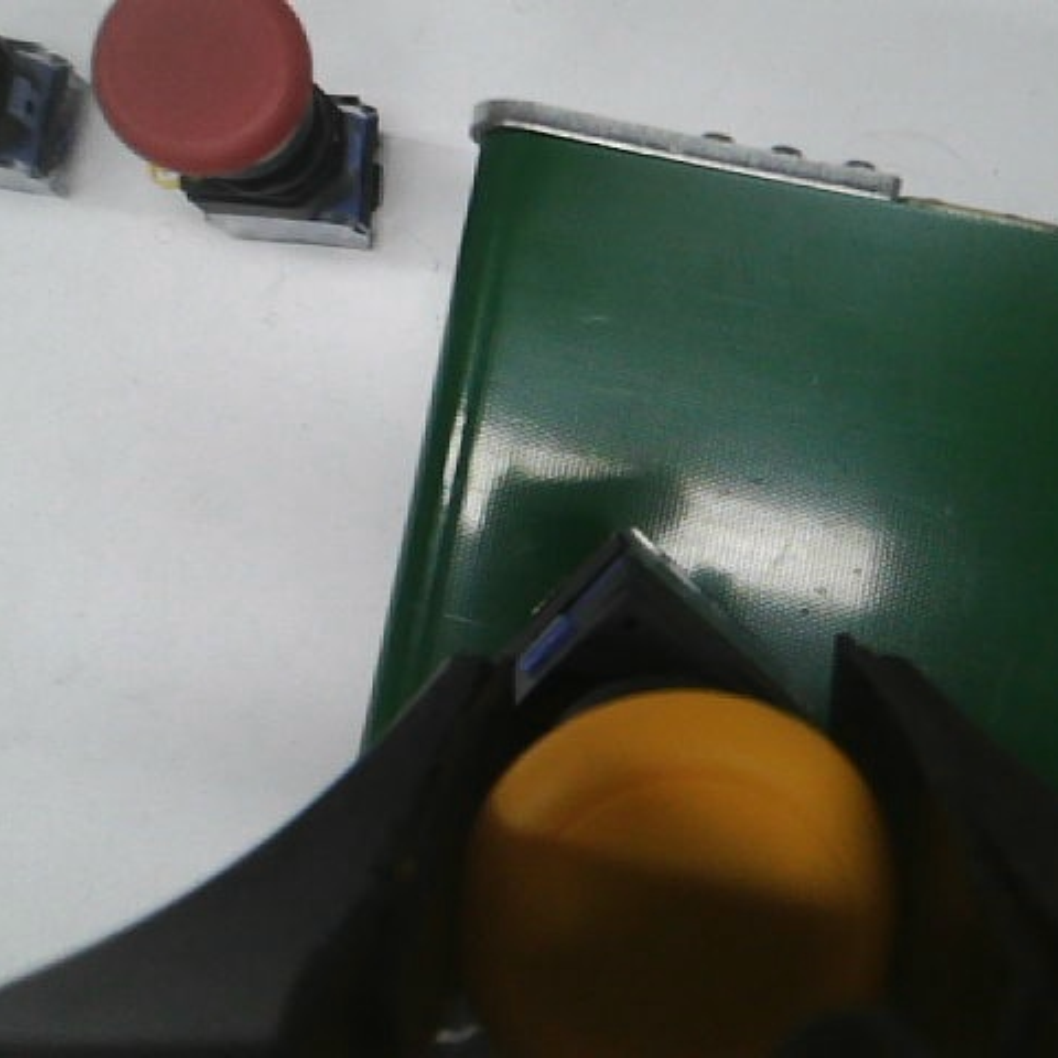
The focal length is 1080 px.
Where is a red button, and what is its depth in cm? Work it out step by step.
Location: (203, 82)
Endpoints: (95, 88), (311, 88)
Apparent size = 311 - 95 = 216 px
True size ≈ 3.7 cm
Distance = focal length · true size / apparent size = 1080 · 3.7 / 216 = 18.5 cm
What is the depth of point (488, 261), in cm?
19.8
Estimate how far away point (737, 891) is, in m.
0.088
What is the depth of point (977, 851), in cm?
7.4
